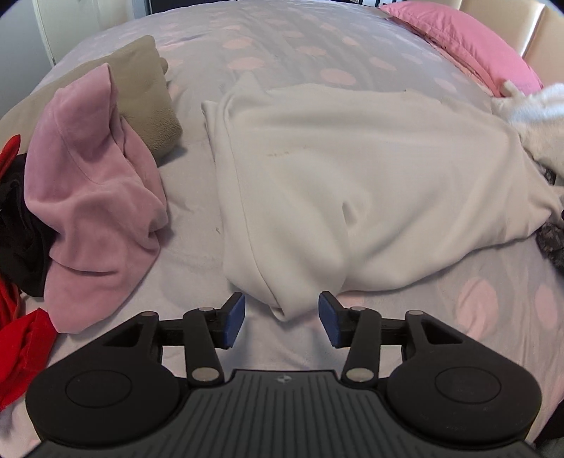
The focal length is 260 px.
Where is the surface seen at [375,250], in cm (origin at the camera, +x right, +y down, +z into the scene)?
(7.3, 1.0, 20.3)

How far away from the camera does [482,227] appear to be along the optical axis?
0.756 ft

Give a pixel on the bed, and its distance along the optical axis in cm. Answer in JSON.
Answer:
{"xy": [289, 46], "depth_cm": 49.6}

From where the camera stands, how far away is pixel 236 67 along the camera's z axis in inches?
16.43

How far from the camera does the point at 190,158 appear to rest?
279mm

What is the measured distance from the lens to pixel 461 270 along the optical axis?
0.229 meters

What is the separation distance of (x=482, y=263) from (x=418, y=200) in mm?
115

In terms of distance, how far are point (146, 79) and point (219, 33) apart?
42.7 cm

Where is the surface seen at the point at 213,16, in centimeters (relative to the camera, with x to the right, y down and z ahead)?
(-25.0, -77.8, 65.9)

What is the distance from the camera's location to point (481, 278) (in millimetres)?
225

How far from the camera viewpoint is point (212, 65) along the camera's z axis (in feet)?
1.385

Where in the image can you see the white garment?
(353,183)

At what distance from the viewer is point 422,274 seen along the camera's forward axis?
211mm

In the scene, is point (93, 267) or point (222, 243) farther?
point (222, 243)

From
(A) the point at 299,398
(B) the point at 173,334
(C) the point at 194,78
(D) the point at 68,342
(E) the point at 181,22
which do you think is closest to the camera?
(A) the point at 299,398

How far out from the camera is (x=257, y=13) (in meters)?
0.684

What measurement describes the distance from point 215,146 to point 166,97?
10.0 cm

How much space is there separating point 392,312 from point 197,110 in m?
0.352

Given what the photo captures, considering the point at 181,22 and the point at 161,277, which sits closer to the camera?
the point at 161,277
